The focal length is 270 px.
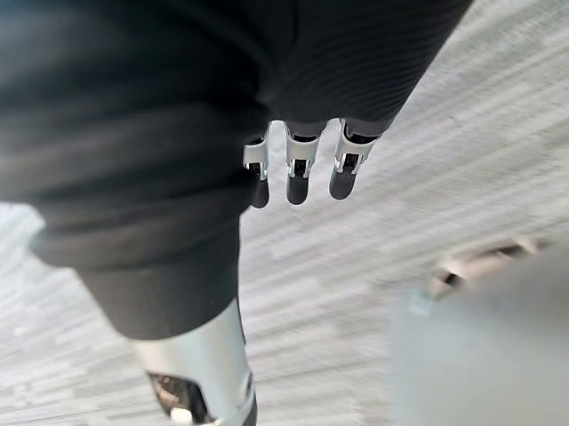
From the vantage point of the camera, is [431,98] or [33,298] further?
[33,298]

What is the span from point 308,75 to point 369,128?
0.057 metres

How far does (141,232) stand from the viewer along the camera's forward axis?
0.161 ft

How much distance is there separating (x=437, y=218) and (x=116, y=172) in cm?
59.7

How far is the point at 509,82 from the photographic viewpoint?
1.623ft

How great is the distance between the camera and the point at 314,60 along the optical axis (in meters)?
0.066

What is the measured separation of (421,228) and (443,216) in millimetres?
45

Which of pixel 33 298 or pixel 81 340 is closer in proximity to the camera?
pixel 81 340

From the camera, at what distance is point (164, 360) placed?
0.207ft

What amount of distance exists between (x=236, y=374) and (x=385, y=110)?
10.1 cm

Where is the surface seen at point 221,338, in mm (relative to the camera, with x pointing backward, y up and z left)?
(-68, -29, 14)

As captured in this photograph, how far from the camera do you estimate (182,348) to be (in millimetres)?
63

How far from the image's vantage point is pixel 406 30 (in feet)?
0.191

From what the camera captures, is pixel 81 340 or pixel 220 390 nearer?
pixel 220 390

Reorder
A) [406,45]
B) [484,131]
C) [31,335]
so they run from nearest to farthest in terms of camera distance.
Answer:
[406,45] → [484,131] → [31,335]

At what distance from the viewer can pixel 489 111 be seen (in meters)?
0.507

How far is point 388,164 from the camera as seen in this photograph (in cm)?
58.8

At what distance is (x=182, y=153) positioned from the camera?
0.157 feet

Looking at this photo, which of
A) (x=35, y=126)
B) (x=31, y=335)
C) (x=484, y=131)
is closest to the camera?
(x=35, y=126)

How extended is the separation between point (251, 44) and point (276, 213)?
0.670m

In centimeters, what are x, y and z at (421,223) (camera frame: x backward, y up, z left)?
(-54.7, 0.1, -29.2)

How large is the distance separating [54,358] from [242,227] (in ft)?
3.738

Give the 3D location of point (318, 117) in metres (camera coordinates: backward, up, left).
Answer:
(-0.101, 0.040, -0.015)
